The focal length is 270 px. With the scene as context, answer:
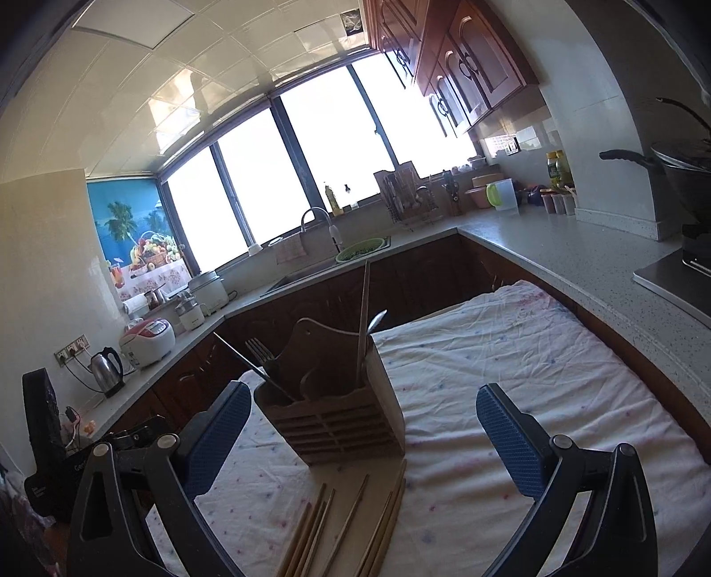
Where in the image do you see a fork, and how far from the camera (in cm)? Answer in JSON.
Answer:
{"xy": [261, 350], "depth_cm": 33.5}

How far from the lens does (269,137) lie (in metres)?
1.805

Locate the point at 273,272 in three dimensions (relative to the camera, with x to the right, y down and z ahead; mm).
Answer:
(-656, -242, 1983)

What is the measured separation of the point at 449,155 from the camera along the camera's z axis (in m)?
1.685

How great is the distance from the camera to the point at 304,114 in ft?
5.641

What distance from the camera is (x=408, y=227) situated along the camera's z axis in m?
1.638

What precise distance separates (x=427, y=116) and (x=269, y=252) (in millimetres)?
1559

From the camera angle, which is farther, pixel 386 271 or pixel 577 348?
pixel 386 271

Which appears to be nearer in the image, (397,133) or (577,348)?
(577,348)

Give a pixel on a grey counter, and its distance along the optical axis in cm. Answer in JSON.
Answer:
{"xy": [577, 253], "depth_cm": 45.5}

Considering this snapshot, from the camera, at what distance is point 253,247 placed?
200.9 cm

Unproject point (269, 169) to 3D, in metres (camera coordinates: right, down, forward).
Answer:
(-0.730, -1.081, 1.905)

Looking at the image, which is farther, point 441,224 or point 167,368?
point 441,224

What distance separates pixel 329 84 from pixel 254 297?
67.64 inches

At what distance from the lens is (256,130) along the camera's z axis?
1.789 meters

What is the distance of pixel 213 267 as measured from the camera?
222.8 centimetres

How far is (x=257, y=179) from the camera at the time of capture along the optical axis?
194.1cm

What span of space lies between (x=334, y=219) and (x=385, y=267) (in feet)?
2.211

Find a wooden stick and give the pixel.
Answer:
(363, 320)

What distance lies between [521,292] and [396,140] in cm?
170.0
